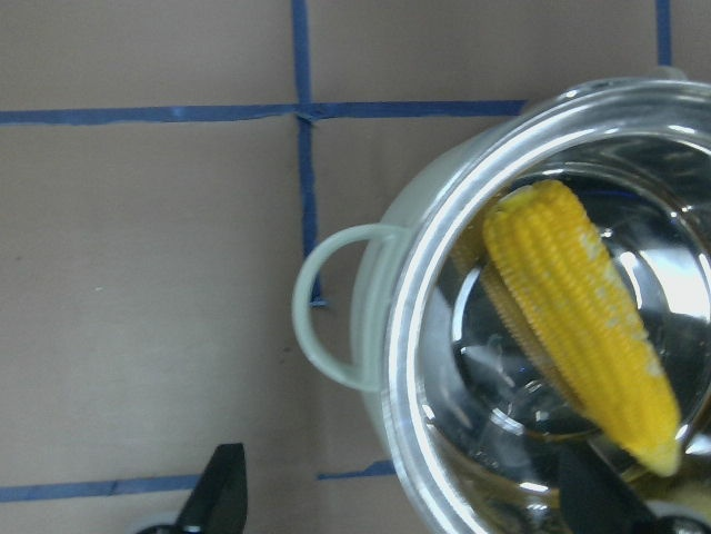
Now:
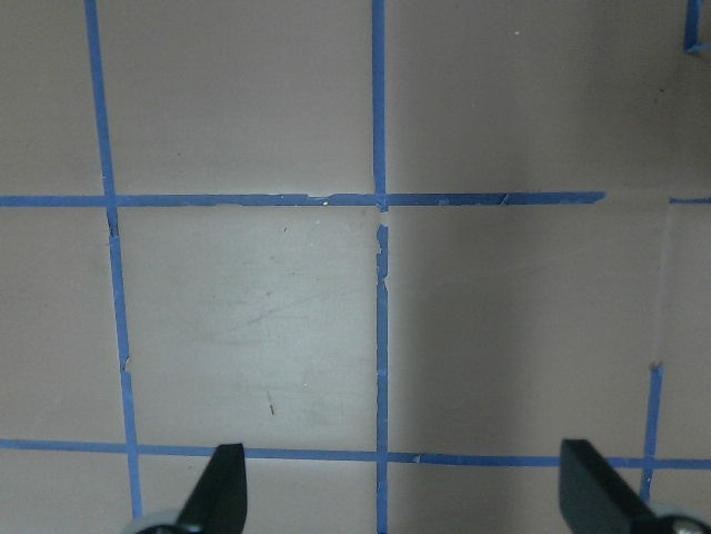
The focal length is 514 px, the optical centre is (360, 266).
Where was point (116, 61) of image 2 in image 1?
out of view
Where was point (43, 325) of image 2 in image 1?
out of view
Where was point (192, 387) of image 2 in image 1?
out of view
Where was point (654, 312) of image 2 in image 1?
out of view
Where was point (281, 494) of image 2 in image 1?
out of view
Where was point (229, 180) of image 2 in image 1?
out of view
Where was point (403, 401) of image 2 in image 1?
out of view
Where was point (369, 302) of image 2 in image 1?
out of view
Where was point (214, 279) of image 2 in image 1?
out of view
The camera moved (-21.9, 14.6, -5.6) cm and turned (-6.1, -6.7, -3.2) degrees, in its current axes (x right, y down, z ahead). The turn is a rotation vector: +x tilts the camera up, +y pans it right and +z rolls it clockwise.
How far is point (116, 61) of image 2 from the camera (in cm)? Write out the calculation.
Same point in image 1: out of view, so can't triangulate
Depth: about 43.1 cm
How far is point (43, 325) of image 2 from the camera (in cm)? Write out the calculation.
Same point in image 1: out of view, so can't triangulate
Depth: about 47.9 cm
